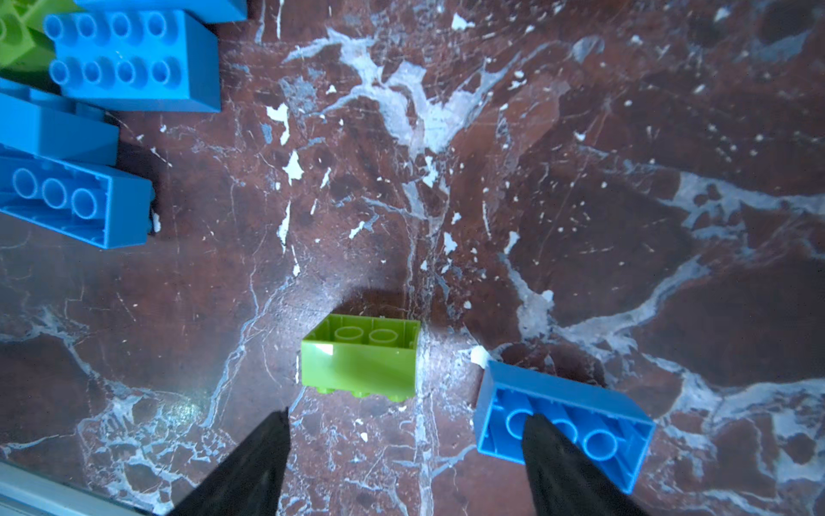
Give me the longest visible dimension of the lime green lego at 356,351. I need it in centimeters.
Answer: approximately 4.7 cm
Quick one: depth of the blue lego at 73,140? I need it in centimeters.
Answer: approximately 13.3 cm
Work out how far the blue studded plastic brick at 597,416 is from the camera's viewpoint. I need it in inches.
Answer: approximately 4.9 in
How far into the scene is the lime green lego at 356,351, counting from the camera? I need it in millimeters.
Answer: approximately 117 mm
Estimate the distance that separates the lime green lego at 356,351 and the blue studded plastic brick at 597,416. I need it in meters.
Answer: approximately 0.106 m
